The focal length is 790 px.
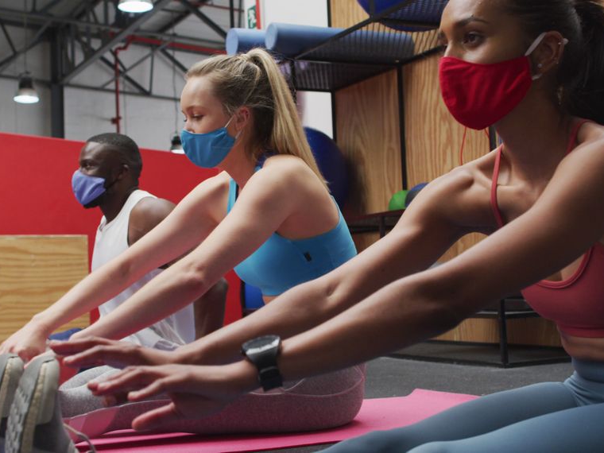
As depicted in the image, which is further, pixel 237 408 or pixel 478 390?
pixel 478 390

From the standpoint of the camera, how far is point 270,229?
1.67 metres

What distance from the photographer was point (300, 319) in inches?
41.6

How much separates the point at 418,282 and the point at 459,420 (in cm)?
36

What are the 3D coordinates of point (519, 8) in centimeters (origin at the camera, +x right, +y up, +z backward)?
(30, 30, -111)

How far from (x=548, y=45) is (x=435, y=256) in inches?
13.9

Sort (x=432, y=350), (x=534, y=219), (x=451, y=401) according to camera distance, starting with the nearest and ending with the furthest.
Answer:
(x=534, y=219)
(x=451, y=401)
(x=432, y=350)

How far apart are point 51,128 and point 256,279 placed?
13.7 meters

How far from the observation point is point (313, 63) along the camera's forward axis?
15.3 ft

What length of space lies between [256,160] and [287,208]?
28 cm

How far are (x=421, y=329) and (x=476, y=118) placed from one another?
46 centimetres

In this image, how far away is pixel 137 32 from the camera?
1428 cm

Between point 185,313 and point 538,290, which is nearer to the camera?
point 538,290

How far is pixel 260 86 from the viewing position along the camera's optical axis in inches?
79.1

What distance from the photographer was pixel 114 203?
286 cm

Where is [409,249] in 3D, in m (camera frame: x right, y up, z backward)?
(0.16, -0.04, -1.22)

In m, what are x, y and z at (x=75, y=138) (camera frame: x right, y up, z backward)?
(-4.19, 1.62, -14.56)

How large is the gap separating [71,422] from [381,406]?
1.05m

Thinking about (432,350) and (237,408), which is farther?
(432,350)

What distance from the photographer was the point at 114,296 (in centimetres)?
197

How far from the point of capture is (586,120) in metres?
1.12

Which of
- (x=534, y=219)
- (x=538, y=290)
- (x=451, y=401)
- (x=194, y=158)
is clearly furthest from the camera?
(x=451, y=401)

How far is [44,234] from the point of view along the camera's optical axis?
490 centimetres
